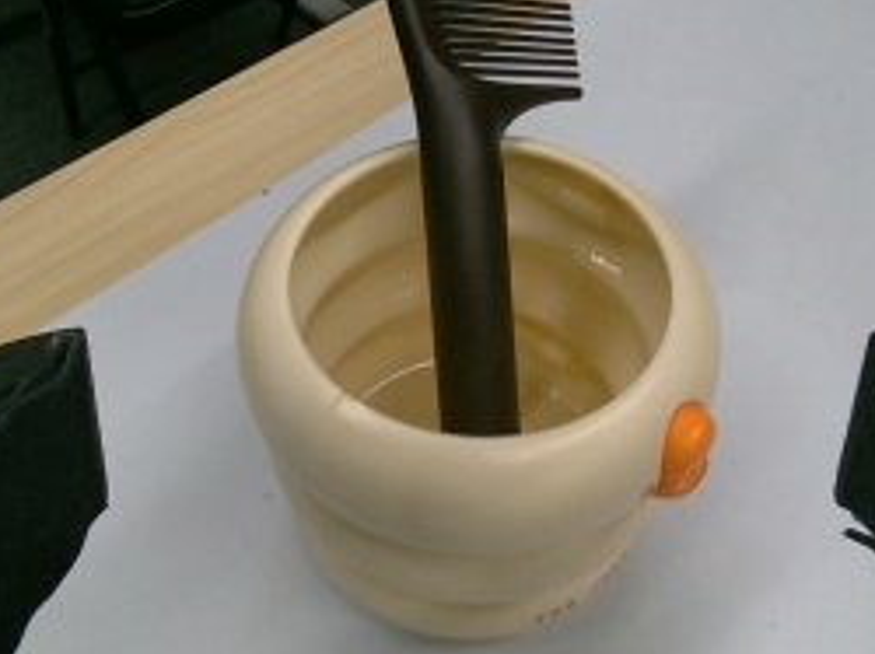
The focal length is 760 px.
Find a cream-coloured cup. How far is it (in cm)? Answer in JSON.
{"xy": [470, 533], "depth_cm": 14.2}
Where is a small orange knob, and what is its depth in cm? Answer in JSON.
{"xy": [691, 428], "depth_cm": 14.0}
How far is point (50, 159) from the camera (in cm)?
129.7
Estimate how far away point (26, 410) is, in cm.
7.6
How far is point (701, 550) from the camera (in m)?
0.222
